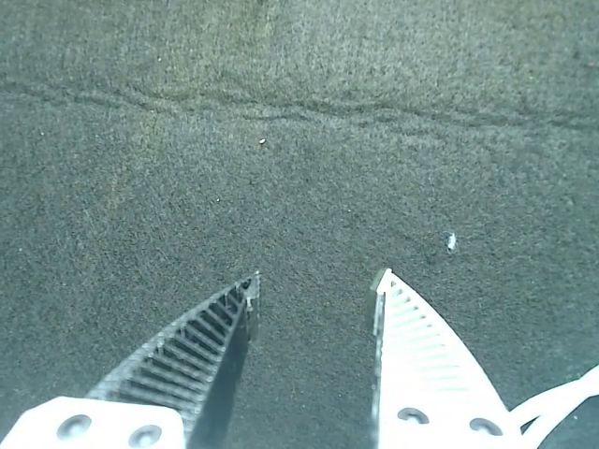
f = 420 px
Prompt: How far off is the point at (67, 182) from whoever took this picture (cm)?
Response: 20.4 cm

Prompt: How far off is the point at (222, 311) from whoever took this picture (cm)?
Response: 10.7 cm

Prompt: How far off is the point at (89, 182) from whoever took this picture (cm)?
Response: 20.2 cm

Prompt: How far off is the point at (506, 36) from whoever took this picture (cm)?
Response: 17.5 cm

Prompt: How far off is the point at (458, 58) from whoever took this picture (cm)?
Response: 17.8 cm

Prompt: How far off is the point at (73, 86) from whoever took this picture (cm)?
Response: 21.0 cm

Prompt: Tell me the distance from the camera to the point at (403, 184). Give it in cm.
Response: 17.5 cm

